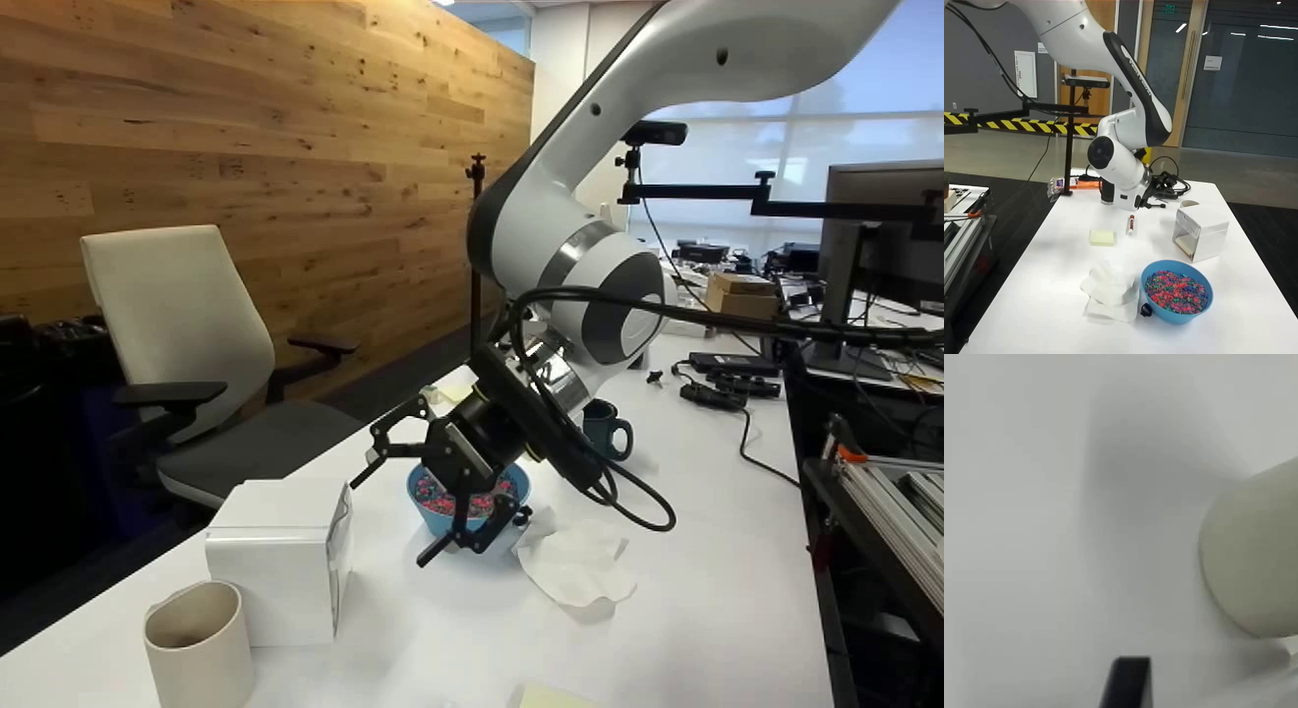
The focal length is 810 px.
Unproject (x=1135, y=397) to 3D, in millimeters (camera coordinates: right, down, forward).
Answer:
(7, -60, 374)

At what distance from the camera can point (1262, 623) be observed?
0.365 m

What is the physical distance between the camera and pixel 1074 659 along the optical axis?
31.9 cm

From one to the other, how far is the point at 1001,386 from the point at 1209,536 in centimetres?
11.2

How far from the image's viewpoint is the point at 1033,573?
1.042 feet

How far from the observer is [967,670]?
0.956 ft

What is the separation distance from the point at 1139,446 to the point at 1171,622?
81 mm

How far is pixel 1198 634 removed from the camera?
1.185 feet

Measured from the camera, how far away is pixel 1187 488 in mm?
379

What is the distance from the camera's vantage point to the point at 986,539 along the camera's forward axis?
30.9 cm

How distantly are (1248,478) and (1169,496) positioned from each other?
0.039 metres

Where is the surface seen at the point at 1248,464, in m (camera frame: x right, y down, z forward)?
(0.066, -0.034, 0.411)

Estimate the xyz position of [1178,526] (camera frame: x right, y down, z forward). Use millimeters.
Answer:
(27, -2, 370)

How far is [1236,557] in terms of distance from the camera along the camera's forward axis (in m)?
0.353

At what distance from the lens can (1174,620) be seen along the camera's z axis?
0.355m
